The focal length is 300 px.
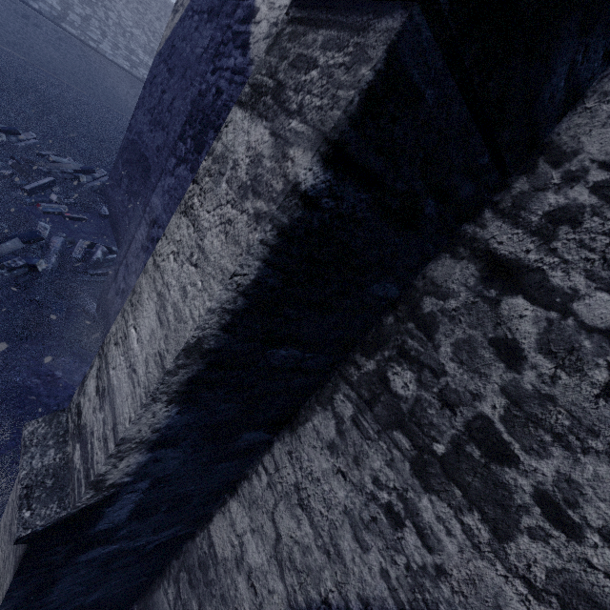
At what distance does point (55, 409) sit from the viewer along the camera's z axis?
407 cm

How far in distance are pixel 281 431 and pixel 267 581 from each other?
0.91 metres

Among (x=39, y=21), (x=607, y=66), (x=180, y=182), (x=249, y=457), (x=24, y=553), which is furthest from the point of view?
(x=39, y=21)

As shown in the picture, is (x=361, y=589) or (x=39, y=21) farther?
(x=39, y=21)

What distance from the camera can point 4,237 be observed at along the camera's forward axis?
17.7 ft

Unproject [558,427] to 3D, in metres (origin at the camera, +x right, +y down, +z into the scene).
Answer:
(0.95, 0.46, 1.14)

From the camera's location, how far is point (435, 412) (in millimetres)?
1439

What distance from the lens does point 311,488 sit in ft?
6.00

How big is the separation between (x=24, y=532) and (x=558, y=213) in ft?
8.90

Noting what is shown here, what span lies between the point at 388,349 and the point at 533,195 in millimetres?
954

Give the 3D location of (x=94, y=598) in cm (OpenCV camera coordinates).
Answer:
(-160, 223, 232)

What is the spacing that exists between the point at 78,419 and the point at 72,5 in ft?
101

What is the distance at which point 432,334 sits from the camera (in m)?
1.51

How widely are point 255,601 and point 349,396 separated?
1.50 meters

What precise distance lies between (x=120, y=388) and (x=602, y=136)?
2267mm

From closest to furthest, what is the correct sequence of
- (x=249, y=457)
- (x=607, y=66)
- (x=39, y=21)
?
(x=607, y=66) < (x=249, y=457) < (x=39, y=21)

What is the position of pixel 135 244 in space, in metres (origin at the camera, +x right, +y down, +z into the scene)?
(-2.67, -0.96, 4.82)

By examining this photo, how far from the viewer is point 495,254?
1.39 m

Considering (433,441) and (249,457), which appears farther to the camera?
(249,457)

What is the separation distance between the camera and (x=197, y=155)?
381 centimetres

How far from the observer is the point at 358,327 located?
1663 mm

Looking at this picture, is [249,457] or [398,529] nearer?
[398,529]

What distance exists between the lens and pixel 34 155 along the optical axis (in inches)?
355
